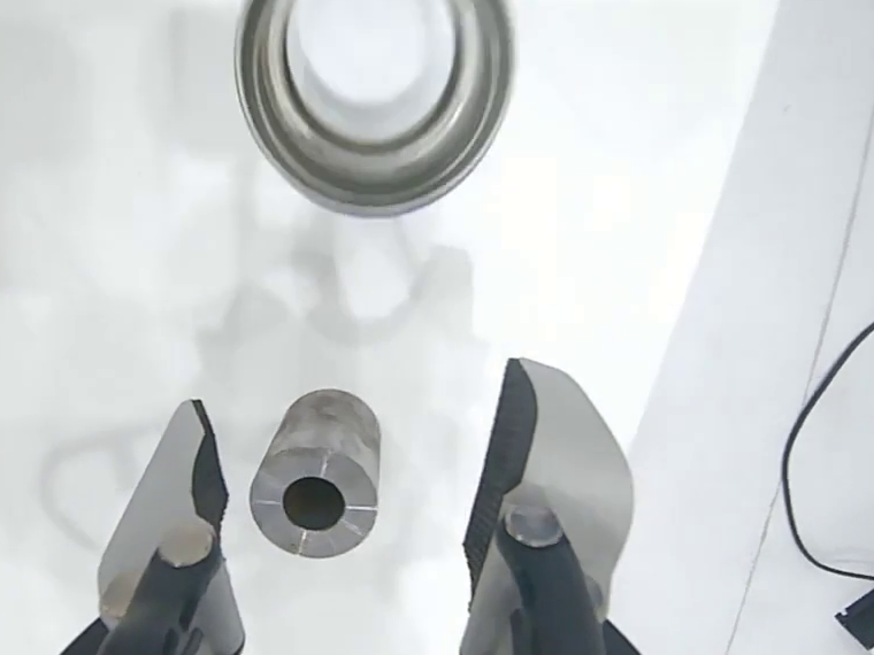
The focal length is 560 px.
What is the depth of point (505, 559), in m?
0.081
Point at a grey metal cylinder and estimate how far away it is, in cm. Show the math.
Pixel: (316, 485)
Edge pixels: (257, 471), (378, 476)
Apparent size = √((378 − 257)² + (476 − 471)²) = 121 px
Actual size ≈ 3.4 cm
Distance from the camera = focal length × actual size / apparent size = 560 × 3.4 / 121 = 15.7 cm
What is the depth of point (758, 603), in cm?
85.5
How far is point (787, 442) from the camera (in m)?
0.767
